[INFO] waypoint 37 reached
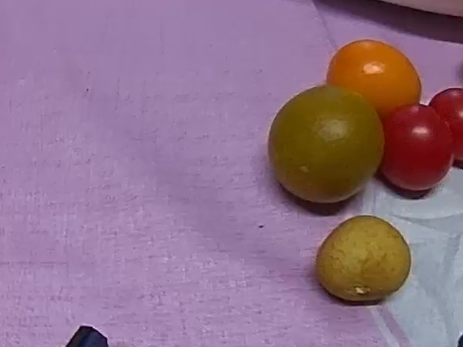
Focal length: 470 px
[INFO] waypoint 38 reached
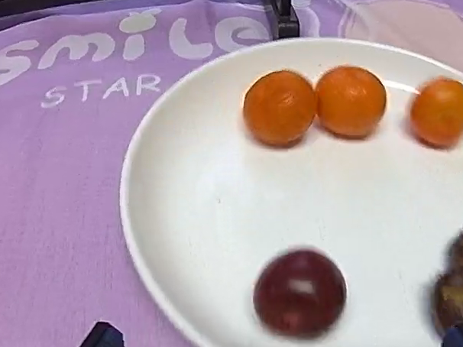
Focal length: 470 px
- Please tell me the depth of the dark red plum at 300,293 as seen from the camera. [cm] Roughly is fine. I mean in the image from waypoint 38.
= 18
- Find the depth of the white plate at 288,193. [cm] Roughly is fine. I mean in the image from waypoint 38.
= 26
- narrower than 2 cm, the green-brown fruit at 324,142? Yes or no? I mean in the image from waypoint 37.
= no
